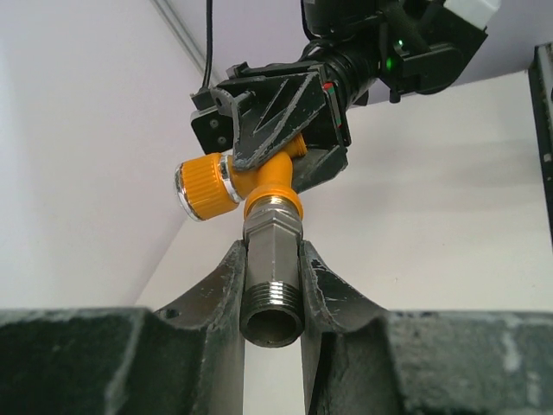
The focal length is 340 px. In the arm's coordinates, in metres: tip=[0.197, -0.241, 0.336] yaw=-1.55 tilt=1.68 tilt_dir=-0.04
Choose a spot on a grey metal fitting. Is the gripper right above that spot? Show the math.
Grey metal fitting: at (271, 313)
Where the gripper would land: (274, 250)
Gap right in the image ~ 0.008 m
Gap up in the image ~ -0.041 m
Image right, in the arm's axes = (cos(yaw), sin(yaw)) = (cos(-1.55), sin(-1.55)) = (0.021, -1.000)
Image up, in the arm's axes = (-sin(yaw), cos(yaw)) = (1.000, 0.021)
Move = gap right * image right + gap up * image up = 0.008 * (0.021, -1.000) + (-0.041) * (1.000, 0.021) = (-0.041, -0.009) m
Goal = tip + move = (0.197, -0.241) + (-0.041, -0.009) = (0.156, -0.250) m
Distance to move = sqrt((-0.041)**2 + (-0.009)**2) = 0.042 m
Lined up (within 0.02 m)? 0.042 >= 0.02, so no
